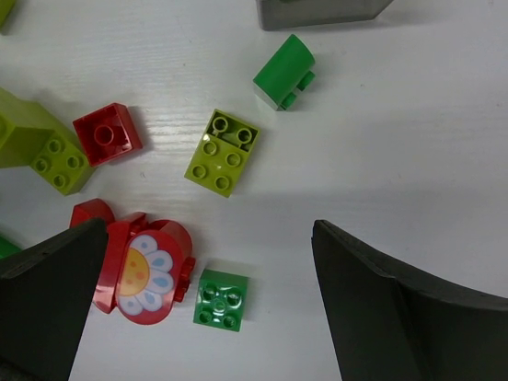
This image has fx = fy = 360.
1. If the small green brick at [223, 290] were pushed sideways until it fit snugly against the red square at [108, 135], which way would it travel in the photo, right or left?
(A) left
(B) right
A
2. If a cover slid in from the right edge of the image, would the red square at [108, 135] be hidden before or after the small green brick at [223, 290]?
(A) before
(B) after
B
